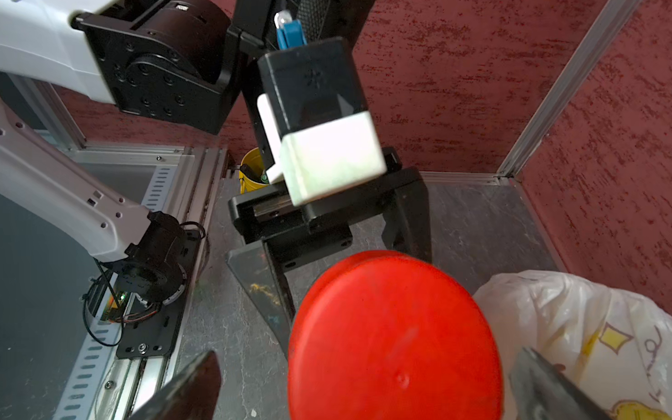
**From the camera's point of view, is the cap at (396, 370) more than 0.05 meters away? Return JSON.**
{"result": true}

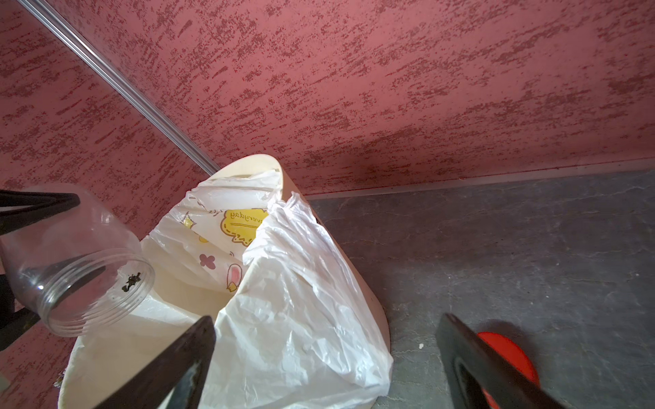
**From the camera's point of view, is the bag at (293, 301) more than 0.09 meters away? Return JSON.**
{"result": true}

